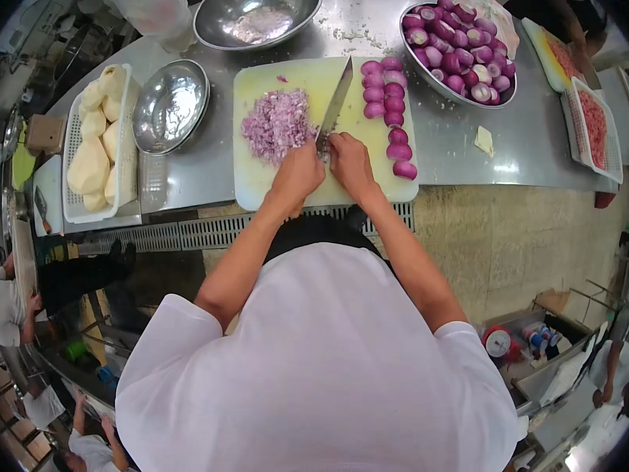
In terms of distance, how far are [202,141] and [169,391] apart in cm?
55.5

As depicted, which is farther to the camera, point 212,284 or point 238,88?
point 238,88

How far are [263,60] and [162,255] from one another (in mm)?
1586

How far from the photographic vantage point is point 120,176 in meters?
0.440

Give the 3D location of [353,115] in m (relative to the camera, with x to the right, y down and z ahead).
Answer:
(0.082, -0.254, 0.460)

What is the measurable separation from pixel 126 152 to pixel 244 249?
0.466 meters

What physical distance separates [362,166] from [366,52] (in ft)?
1.113

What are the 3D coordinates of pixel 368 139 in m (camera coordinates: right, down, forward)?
(0.112, -0.199, 0.463)

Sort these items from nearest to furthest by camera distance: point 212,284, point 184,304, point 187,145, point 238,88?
1. point 184,304
2. point 212,284
3. point 238,88
4. point 187,145

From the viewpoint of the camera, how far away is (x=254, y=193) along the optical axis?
49.4 cm

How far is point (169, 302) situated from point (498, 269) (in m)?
2.025

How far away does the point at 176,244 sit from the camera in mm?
1503

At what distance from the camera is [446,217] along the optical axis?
1406mm

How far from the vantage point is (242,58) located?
1.558ft

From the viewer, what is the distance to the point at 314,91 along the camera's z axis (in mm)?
456

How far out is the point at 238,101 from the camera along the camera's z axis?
0.461 metres

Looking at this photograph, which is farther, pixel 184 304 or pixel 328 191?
pixel 328 191

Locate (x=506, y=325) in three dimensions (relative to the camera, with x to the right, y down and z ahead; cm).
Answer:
(154.3, 72.0, 137.7)

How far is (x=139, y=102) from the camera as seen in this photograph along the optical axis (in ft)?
1.455

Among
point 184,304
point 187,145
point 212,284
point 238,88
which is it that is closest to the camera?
point 184,304

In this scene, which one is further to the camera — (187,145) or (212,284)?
(187,145)

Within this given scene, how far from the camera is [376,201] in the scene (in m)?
0.399

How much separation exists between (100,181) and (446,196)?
1.719 m
